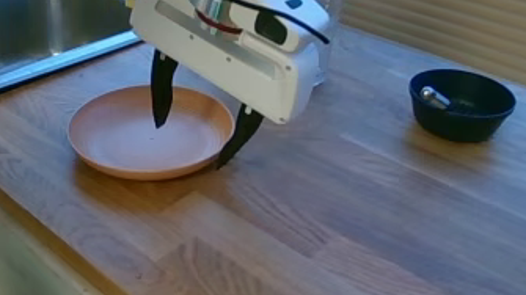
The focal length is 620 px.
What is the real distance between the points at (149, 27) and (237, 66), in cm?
10.6
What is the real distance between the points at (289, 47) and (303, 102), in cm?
6.5
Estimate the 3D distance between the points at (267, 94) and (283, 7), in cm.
8.4
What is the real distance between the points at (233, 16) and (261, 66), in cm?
5.8
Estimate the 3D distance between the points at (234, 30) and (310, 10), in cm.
6.8
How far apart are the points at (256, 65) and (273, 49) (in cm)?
3.5
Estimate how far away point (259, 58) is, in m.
0.56
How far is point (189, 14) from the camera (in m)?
0.58
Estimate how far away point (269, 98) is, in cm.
56.3
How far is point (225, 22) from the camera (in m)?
0.55
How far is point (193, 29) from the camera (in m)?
0.59
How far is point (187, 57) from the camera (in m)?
0.60
